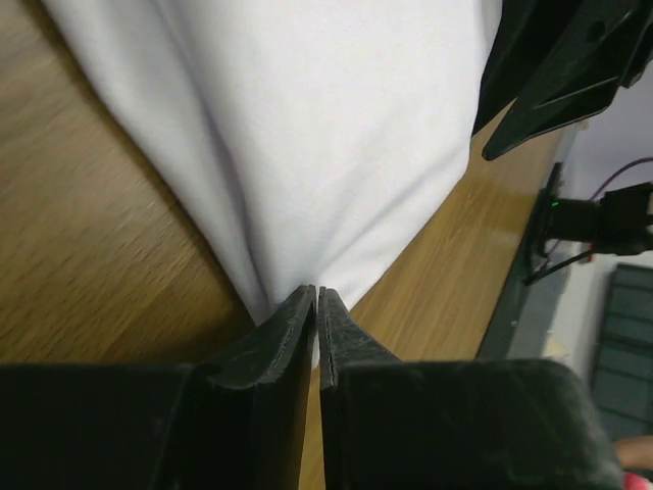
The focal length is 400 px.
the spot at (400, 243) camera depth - 183 millimetres
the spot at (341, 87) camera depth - 141 millimetres
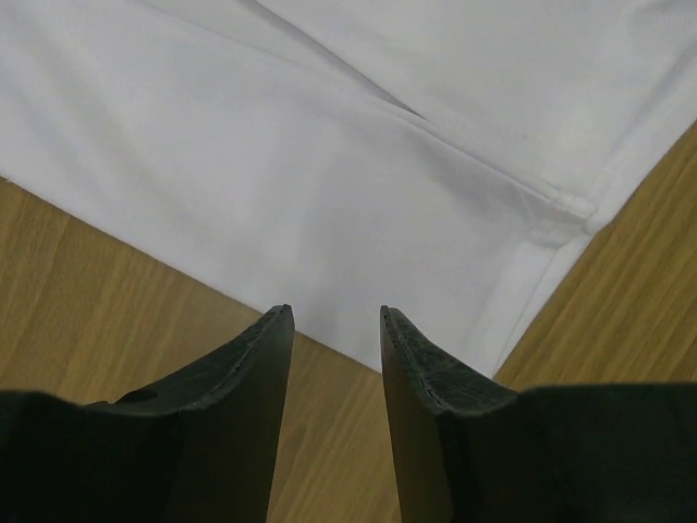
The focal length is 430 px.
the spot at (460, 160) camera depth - 199 millimetres
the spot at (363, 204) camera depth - 203 millimetres
